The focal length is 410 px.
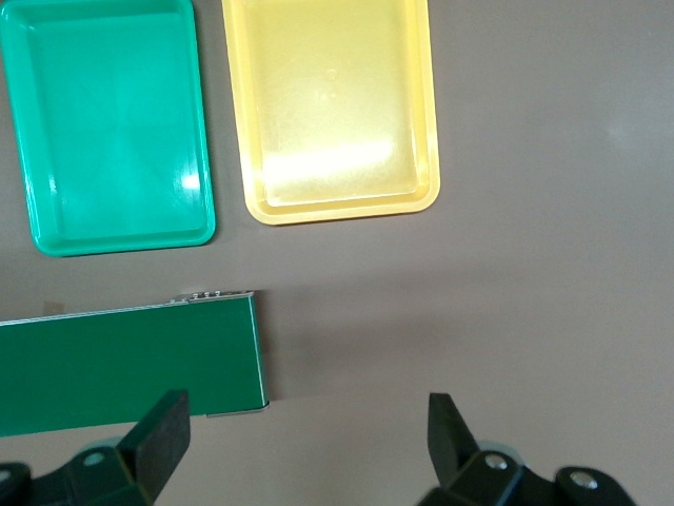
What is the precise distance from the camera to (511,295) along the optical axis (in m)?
0.595

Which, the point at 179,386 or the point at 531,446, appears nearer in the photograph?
the point at 179,386

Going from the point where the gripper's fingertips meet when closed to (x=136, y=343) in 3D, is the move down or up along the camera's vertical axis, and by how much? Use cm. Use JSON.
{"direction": "down", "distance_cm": 5.5}

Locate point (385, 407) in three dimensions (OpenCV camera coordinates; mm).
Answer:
(69, 229, 610)

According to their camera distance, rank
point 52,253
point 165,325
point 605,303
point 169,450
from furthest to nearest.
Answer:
1. point 605,303
2. point 52,253
3. point 165,325
4. point 169,450

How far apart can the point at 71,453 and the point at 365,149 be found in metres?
0.632

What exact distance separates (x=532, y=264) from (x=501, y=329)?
4.15 inches

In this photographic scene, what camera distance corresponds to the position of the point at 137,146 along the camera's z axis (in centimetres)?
56.7

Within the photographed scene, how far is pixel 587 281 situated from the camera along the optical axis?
0.595 metres

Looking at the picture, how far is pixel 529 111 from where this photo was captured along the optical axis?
0.569 meters

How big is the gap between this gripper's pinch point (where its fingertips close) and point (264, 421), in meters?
0.495

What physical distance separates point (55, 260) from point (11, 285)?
0.246 feet

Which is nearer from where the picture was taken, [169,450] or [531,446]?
[169,450]

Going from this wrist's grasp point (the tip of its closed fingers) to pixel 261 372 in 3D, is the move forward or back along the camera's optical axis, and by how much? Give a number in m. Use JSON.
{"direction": "forward", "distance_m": 0.377}

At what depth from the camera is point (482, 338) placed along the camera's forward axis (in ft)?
1.972

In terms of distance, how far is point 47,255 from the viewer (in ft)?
1.832

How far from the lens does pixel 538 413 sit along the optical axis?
61.4 cm

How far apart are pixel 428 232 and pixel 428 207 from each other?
0.118 ft

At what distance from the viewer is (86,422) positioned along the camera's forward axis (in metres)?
0.531

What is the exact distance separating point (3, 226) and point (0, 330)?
0.512 feet

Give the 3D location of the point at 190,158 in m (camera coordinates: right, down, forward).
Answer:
(-0.209, -0.134, 0.569)

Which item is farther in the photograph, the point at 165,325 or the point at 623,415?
the point at 623,415

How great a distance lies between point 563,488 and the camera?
9.4 cm

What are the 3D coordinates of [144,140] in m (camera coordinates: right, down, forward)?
(-0.272, -0.159, 0.566)

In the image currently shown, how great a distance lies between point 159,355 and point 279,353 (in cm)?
16.3

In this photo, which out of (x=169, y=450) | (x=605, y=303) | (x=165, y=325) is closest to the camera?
(x=169, y=450)

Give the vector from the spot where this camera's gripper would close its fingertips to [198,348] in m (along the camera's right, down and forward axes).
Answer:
(-0.173, 0.062, 0.364)
